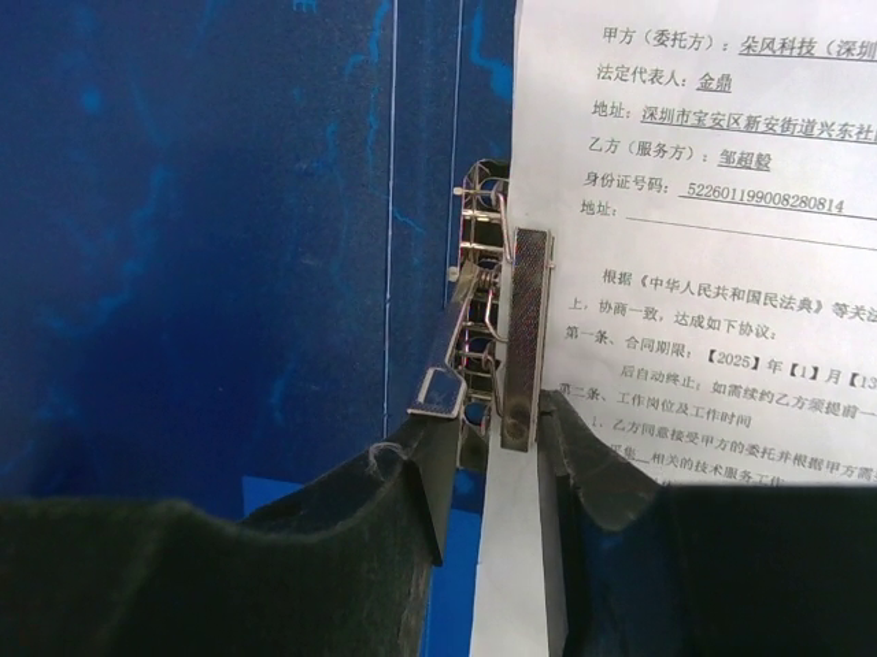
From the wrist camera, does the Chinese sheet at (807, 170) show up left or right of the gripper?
right
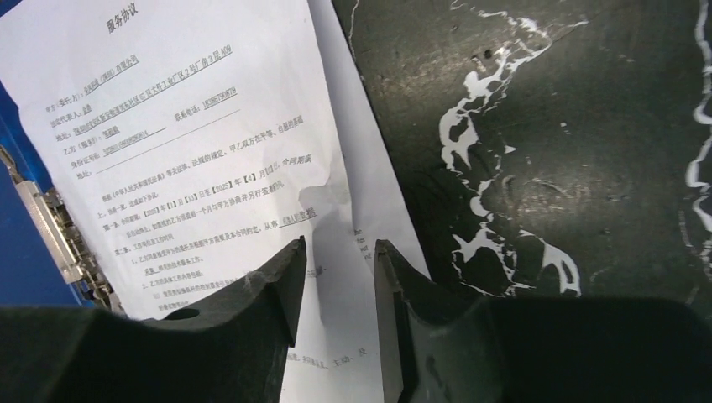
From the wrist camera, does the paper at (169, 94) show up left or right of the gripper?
left
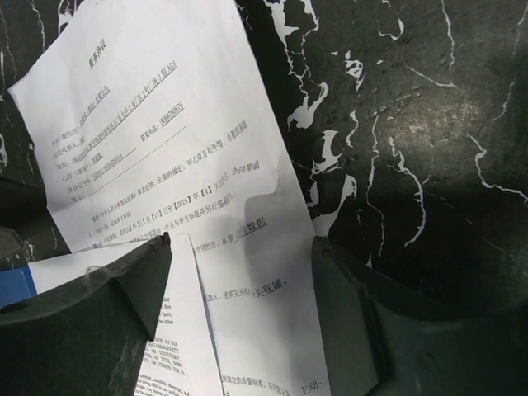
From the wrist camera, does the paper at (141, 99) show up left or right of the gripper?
left
